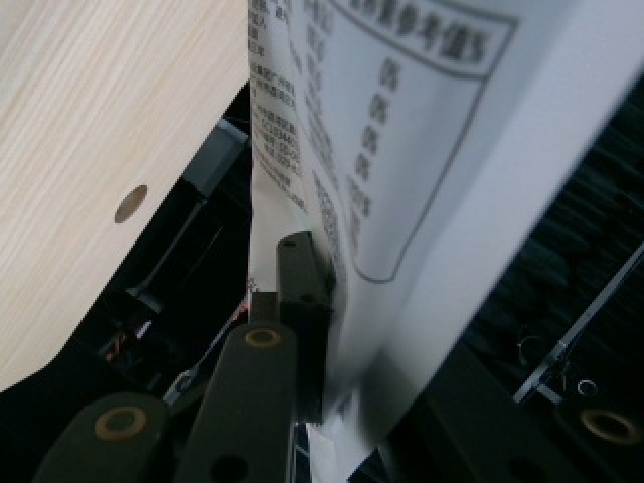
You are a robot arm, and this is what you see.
distant one of the point at [17, 166], the point at [371, 417]: point at [17, 166]
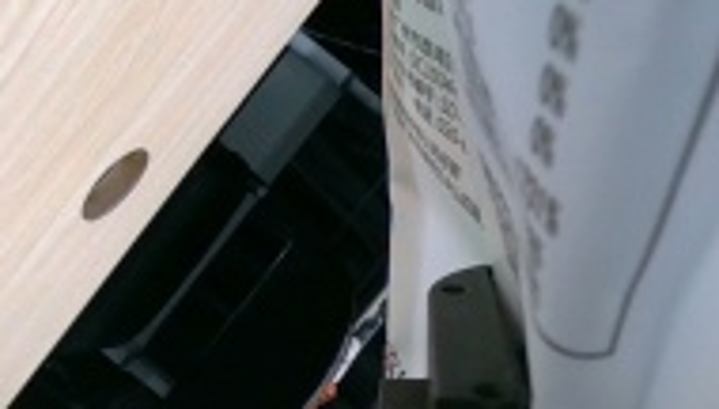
distant one of the point at [232, 335], the point at [327, 54]: point at [327, 54]
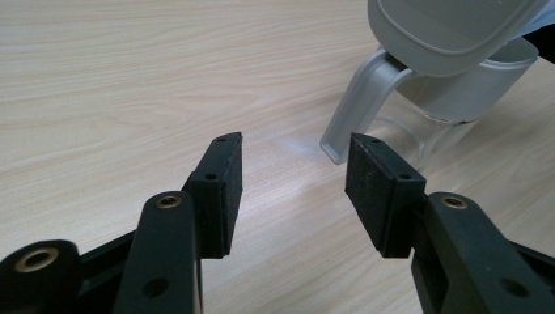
distant one of the point at [262, 109], the point at [107, 111]: point at [262, 109]
